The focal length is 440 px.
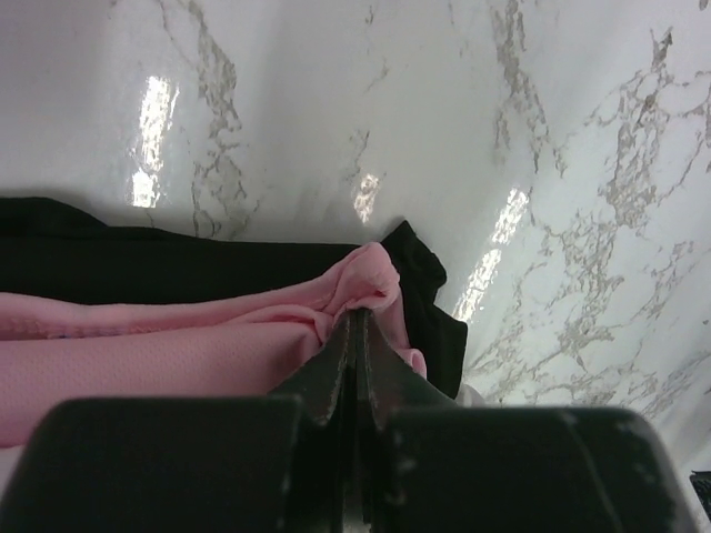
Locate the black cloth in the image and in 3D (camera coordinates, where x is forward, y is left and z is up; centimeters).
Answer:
[167,267], at (14.1, 6.3, 0.0)

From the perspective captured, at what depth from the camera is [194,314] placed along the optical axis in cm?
14.2

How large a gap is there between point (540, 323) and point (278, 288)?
0.403 feet

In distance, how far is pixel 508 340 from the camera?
200mm

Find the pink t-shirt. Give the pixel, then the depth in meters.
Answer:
[167,344], 0.136 meters

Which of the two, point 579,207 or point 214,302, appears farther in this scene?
point 579,207

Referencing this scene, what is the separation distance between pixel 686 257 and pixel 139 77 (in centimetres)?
23.7

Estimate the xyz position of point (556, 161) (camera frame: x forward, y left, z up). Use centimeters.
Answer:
(16.5, -7.4, 4.1)

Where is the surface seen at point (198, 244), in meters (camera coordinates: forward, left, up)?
(0.142, 0.054, 0.008)

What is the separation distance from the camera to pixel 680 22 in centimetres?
15.2

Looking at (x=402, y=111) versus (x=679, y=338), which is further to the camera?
(x=679, y=338)

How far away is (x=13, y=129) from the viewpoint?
0.389 ft

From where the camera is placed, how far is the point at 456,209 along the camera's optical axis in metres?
0.16

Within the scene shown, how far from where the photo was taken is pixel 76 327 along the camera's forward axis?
133 millimetres

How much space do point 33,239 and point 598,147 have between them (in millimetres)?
197

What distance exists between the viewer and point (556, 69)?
5.86 inches

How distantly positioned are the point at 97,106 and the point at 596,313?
0.22 m

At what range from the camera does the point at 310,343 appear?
14.7 centimetres

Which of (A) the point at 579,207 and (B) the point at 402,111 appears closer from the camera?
(B) the point at 402,111
